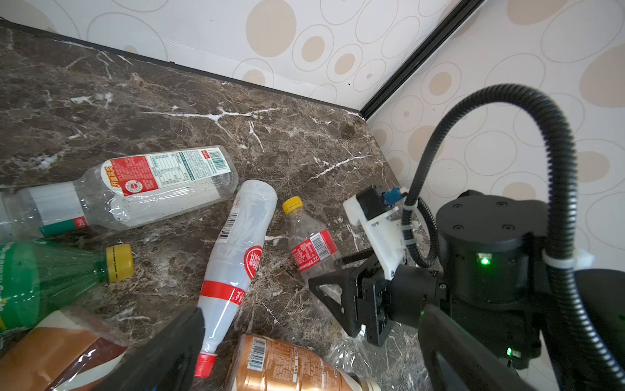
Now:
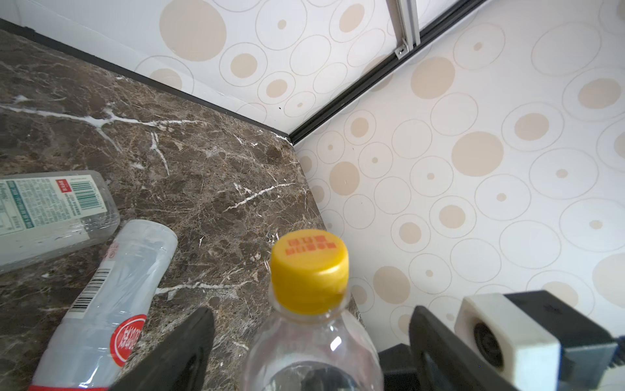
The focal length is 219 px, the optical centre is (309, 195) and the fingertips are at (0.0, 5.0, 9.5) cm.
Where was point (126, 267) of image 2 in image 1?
[247, 211]
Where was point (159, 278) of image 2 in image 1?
[268, 223]
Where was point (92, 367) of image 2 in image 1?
[236, 273]
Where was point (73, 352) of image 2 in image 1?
[224, 262]
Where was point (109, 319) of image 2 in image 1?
[242, 244]
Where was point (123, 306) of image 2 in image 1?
[249, 237]
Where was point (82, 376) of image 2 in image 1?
[231, 277]
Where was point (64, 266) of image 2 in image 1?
[209, 214]
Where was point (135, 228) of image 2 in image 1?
[249, 185]
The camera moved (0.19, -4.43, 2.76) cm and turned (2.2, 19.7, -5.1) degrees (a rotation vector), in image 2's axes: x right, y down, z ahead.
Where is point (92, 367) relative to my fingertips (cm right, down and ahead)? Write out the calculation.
Match in image 1: (236, 273)
Lens distortion: small
Corrected for the turn = (236, 273) rotated by (-2.2, -19.7, 5.1) degrees = (125, 288)
Parallax in y = 288 − 367 = -79 px
Pixels from centre = 288 − 195 = 93 px
Depth = (focal length × move down − pixels from centre × move ahead) ÷ parallax = (219 × (-4.43) − 93 × 2.76) ÷ (-79) = (-970.17 − 256.68) ÷ (-79) = -1226.85 ÷ (-79) = 15.5 cm
Right of the camera ≈ -15.5 cm
Down from the camera ≈ 11.4 cm
Offset = (right, down, depth) − fingertips = (-15.5, 11.4, 15.5) − (0.0, 5.0, 9.5) = (-15.5, 6.4, 6.0) cm
Would closing now pinch that exact spot? no
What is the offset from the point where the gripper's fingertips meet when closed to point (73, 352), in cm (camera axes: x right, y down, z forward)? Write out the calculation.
Match in image 1: (224, 262)
Lens distortion: small
Corrected for the turn = (224, 262) rotated by (-2.2, -19.7, 5.1) degrees = (109, 275)
Parallax in y = 275 − 352 = -77 px
Pixels from centre = 275 − 195 = 80 px
Depth = (focal length × move down − pixels from centre × move ahead) ÷ parallax = (219 × (-4.43) − 80 × 2.76) ÷ (-77) = (-970.17 − 220.8) ÷ (-77) = -1190.97 ÷ (-77) = 15.5 cm
Right of the camera ≈ -16.9 cm
Down from the camera ≈ 10.5 cm
Offset = (right, down, depth) − fingertips = (-16.9, 10.5, 15.5) − (0.0, 5.0, 9.5) = (-16.9, 5.5, 6.0) cm
Would closing now pinch that exact spot? no
